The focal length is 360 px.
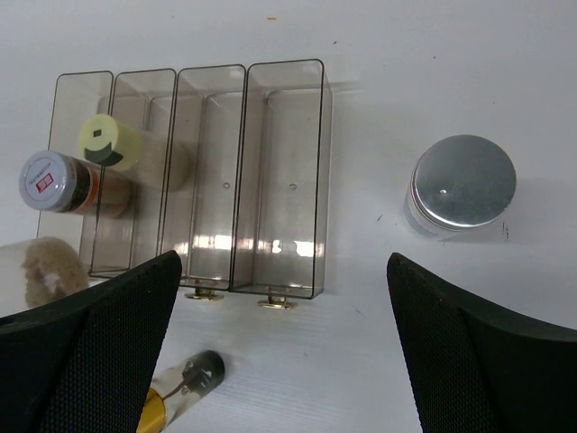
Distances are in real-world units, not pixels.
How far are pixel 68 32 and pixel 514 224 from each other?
616 millimetres

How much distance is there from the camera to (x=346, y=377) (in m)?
0.35

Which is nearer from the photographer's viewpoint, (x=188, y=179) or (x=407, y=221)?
(x=407, y=221)

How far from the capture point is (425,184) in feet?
0.71

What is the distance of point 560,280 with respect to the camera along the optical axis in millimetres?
320

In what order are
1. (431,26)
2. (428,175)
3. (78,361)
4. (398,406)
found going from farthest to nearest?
1. (431,26)
2. (398,406)
3. (428,175)
4. (78,361)

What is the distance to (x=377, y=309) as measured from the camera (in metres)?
0.35

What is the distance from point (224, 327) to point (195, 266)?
77mm

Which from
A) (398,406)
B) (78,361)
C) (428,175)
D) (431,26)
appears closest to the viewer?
(78,361)

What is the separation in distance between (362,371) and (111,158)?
1.039ft

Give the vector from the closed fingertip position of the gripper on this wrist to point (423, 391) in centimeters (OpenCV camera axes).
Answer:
(4.4, 3.5, -4.4)

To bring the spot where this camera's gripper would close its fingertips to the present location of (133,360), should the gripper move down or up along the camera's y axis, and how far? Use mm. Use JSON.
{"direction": "down", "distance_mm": 26}

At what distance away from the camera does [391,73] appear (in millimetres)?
380

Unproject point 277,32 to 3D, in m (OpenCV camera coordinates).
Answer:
(-0.023, -0.216, 0.418)

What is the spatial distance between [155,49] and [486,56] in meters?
0.39

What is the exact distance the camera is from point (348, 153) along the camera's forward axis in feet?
1.25

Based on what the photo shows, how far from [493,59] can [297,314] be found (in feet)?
1.08

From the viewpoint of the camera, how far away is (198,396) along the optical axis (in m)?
0.33

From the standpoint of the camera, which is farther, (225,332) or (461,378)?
(225,332)

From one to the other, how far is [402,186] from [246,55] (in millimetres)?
241

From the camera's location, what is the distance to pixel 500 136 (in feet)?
1.14

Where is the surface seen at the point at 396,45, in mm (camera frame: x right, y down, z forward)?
(108, -183, 382)

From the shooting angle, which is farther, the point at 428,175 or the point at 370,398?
the point at 370,398

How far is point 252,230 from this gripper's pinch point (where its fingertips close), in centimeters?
25.0

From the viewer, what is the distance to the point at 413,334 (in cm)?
11.4

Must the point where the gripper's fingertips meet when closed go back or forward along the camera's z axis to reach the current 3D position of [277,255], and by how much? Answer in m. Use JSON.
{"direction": "forward", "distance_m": 0.237}

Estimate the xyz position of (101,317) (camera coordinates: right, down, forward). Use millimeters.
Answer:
(-50, 27, 90)
